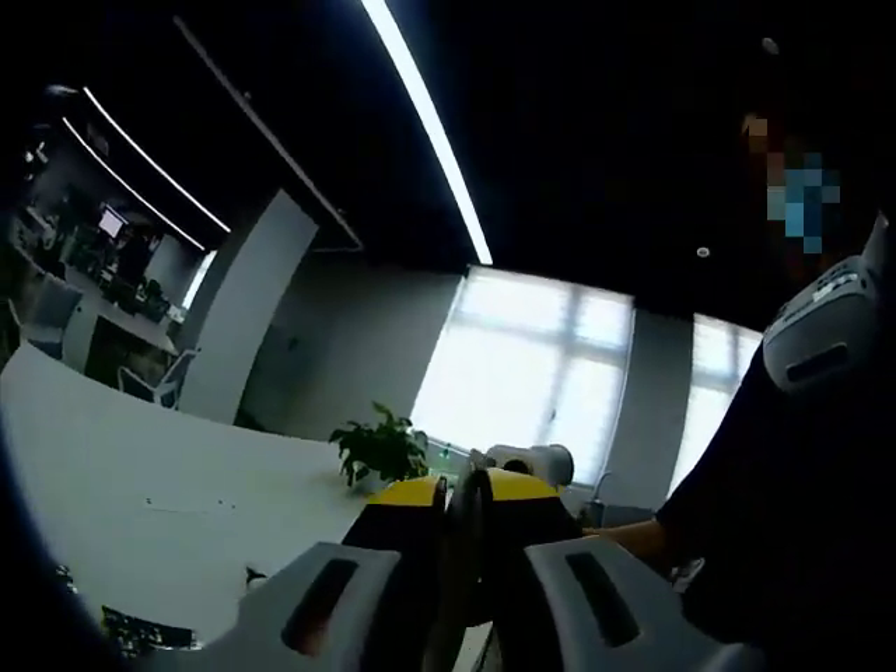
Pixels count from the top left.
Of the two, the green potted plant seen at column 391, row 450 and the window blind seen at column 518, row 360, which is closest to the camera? the green potted plant
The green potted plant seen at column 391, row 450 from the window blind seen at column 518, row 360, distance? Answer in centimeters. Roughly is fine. 185 centimetres
